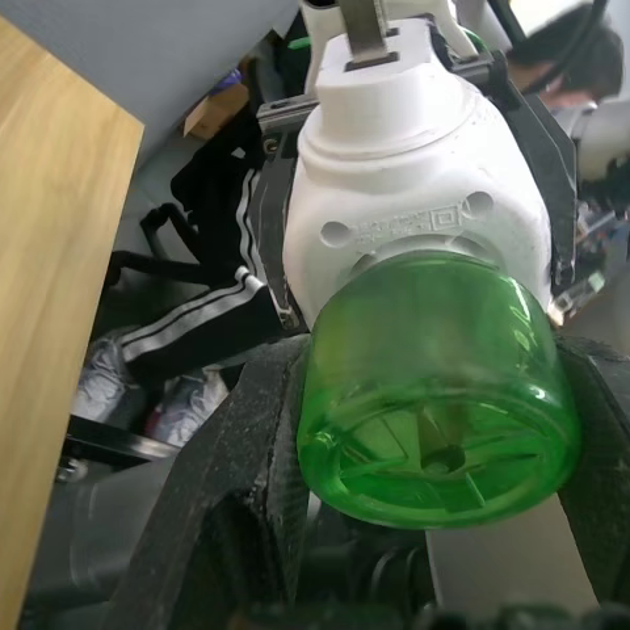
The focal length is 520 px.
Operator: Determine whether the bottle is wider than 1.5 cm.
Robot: yep
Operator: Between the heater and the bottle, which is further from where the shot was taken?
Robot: the heater
